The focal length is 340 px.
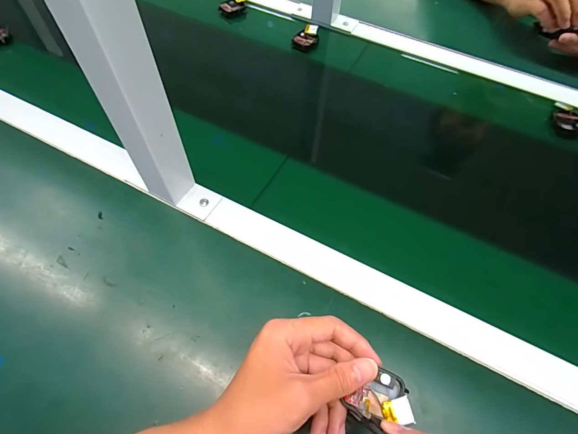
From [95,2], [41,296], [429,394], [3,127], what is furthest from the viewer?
[3,127]

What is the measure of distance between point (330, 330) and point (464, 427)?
6.05 inches

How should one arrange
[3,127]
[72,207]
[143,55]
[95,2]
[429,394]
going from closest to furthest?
[95,2], [143,55], [429,394], [72,207], [3,127]

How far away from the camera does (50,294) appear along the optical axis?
1.108ft

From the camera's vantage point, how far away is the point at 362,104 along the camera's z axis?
0.883 m

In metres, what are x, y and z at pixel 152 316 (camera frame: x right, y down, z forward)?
(-0.134, 0.098, 0.332)

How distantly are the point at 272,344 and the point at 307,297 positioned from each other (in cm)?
10.1

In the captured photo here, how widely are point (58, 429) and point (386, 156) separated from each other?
87.7 cm

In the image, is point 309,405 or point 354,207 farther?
point 354,207

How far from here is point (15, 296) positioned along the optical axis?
1.115 ft

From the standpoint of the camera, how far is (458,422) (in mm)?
294

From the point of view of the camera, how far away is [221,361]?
313 mm

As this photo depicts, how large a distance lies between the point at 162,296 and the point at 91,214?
0.134m

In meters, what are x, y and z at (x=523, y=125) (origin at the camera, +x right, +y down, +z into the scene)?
(0.447, -0.174, 0.644)

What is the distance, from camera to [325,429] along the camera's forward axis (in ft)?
0.832

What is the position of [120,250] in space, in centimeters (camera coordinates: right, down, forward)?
(-18.5, 3.7, 36.9)

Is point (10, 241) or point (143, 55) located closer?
point (143, 55)

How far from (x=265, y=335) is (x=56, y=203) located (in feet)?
1.001

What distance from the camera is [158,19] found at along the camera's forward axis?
1.679 feet

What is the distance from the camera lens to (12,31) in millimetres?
551

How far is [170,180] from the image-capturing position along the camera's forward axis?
363mm

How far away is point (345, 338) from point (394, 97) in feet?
2.487

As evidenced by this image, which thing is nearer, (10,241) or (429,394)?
(429,394)
